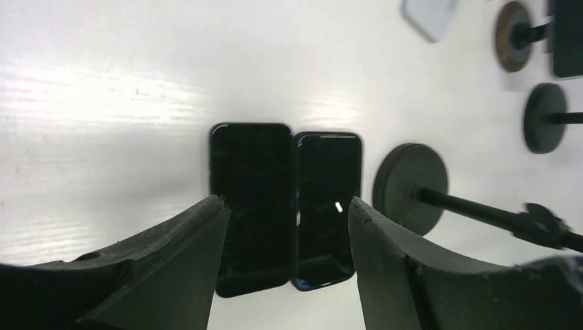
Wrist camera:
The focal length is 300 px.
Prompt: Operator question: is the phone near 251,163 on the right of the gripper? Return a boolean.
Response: false

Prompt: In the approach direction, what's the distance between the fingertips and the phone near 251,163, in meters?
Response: 0.076

